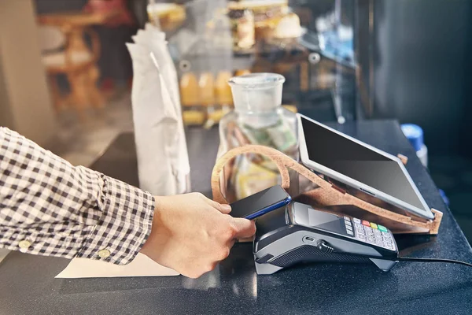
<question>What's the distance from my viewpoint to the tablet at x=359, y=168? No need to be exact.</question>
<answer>Around 1064 millimeters</answer>
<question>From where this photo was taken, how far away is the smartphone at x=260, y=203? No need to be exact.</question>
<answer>Around 1011 millimeters</answer>
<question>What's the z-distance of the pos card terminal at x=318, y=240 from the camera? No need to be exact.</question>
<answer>Around 967 millimeters</answer>
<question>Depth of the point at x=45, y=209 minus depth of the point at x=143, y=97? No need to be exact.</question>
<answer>Around -239 millimeters</answer>
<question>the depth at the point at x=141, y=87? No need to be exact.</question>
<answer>Around 1153 millimeters</answer>
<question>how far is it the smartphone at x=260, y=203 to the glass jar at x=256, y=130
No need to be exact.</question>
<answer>Around 167 millimeters</answer>
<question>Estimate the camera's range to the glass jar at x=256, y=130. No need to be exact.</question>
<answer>Around 1148 millimeters</answer>
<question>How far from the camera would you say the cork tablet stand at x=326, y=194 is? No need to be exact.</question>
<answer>Around 1042 millimeters</answer>
